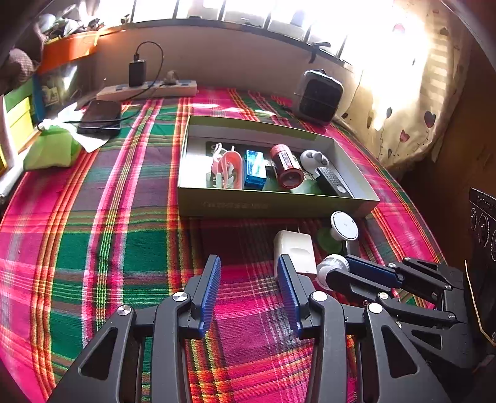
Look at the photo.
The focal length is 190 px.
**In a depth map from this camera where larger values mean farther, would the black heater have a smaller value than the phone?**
no

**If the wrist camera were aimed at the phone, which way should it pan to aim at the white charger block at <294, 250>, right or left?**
right

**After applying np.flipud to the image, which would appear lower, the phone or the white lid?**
the phone

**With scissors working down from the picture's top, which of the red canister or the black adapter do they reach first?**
the black adapter

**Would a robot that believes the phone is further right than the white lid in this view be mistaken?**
yes

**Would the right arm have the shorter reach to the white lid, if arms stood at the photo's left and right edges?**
yes

